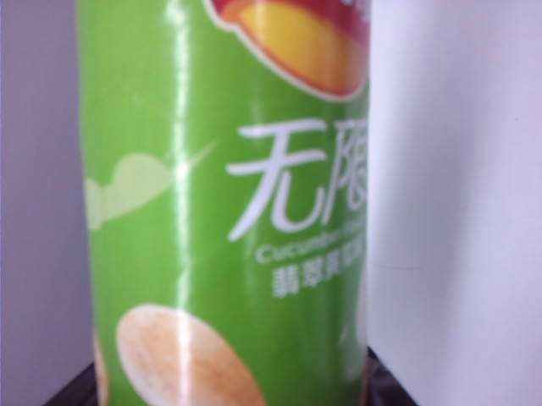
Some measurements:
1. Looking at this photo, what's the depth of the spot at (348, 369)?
3.2 in
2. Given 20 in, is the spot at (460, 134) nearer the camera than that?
yes
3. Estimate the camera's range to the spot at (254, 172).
2.7 in
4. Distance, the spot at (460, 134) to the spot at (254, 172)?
11.2 in
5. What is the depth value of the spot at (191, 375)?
2.7 in
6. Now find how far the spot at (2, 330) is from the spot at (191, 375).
17.7 in
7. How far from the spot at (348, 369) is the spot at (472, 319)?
9.1 in
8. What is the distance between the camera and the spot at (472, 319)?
10.7 in
